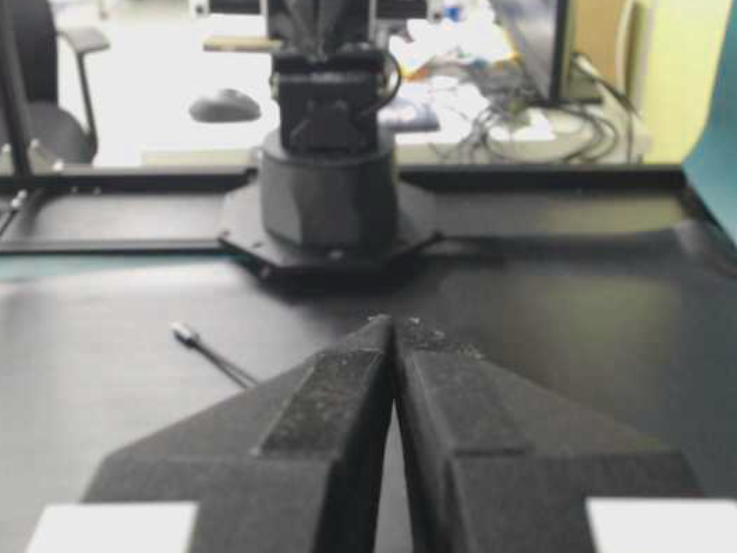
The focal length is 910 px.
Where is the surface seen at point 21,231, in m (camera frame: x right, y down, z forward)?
(-0.265, -0.034, 0.699)

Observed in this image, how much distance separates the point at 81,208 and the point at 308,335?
272 millimetres

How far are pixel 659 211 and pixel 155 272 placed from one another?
402 mm

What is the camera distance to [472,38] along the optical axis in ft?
4.65

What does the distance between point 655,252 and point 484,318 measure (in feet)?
0.57

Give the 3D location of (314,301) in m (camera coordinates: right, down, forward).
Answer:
(-0.036, 0.017, 0.606)

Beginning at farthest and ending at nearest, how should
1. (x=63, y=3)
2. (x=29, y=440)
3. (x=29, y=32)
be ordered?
(x=63, y=3) > (x=29, y=32) > (x=29, y=440)

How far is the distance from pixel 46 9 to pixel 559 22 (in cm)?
123.2

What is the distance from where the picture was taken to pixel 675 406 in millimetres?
511

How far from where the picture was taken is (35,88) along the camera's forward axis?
1854mm

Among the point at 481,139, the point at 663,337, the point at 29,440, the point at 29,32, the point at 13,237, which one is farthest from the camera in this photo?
the point at 29,32

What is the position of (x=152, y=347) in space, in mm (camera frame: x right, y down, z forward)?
(-132, 44, 556)

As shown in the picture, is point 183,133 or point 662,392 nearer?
point 662,392

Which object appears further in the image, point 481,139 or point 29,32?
point 29,32

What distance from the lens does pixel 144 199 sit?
29.78 inches

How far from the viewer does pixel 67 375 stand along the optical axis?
0.53 meters

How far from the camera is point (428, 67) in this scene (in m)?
1.27

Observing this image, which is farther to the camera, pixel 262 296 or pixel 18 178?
pixel 18 178

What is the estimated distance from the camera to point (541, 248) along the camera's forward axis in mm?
682

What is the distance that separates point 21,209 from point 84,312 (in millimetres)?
188

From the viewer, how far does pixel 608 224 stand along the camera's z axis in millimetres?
712

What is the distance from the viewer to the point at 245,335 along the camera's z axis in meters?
0.57

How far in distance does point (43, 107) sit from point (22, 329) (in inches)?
56.00
